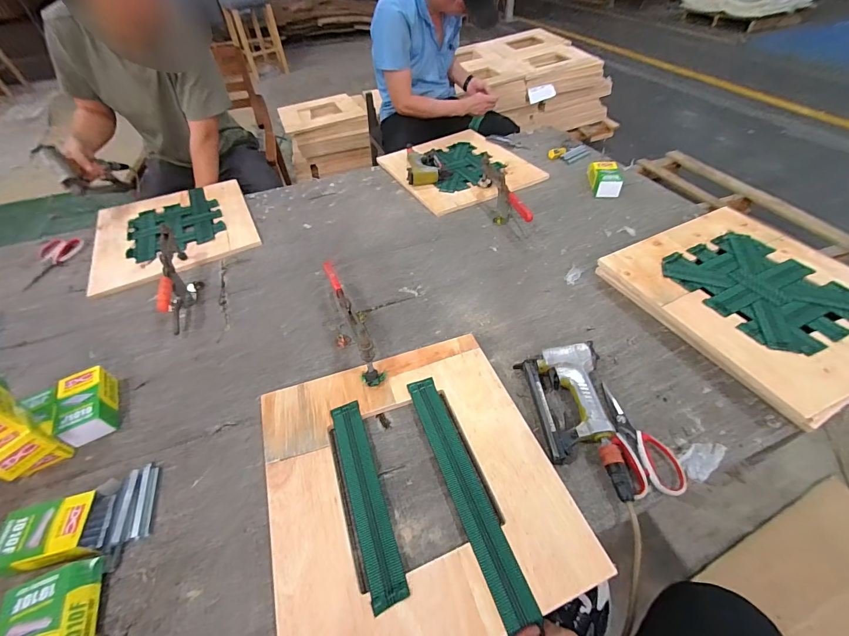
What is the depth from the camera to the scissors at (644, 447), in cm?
56.9
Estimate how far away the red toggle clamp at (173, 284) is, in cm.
83.2
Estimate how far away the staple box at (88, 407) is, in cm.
62.8
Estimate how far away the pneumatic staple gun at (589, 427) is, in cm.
57.6
